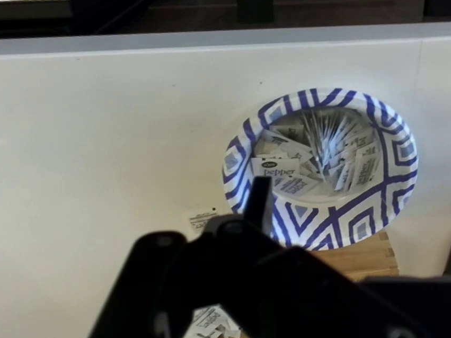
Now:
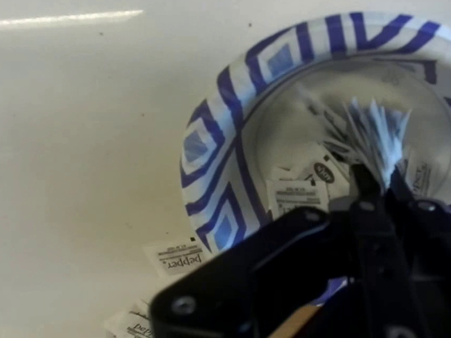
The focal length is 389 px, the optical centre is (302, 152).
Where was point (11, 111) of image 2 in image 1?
[111, 128]
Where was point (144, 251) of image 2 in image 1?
[181, 217]
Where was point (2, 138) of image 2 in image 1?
[102, 144]
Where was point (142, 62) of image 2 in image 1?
[195, 102]
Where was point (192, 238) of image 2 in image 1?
[214, 208]
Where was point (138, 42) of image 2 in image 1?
[194, 91]
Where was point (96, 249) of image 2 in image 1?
[149, 215]
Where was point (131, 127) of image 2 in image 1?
[183, 139]
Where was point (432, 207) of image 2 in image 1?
on the gripper
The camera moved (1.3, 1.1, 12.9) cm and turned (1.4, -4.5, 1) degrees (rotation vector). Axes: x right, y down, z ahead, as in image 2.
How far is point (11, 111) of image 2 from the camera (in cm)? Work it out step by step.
Match in image 1: (111, 128)
Lens distortion: small
Without the rotation = (111, 128) rotated by (-1.4, 4.5, -1) degrees = (147, 141)
Shift in x = 147 - 11 = 136 px
Pixels from centre = 147 - 302 = -155 px
Depth = (focal length * move right - pixels from centre * move ahead) / shift = (389 * 1.3 - (-155) * 12.9) / 136 = (505.7 - (-1999.5)) / 136 = 2505.2 / 136 = 18.4 cm
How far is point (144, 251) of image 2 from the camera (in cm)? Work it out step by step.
Match in image 1: (181, 217)
Lens distortion: small
Without the rotation = (181, 217) rotated by (-1.4, 4.5, -1) degrees = (215, 227)
Shift in x = 215 - 144 = 71 px
Pixels from centre = 215 - 302 = -87 px
Depth = (focal length * move right - pixels from centre * move ahead) / shift = (389 * 1.3 - (-87) * 12.9) / 71 = (505.7 - (-1122.3)) / 71 = 1628 / 71 = 22.9 cm
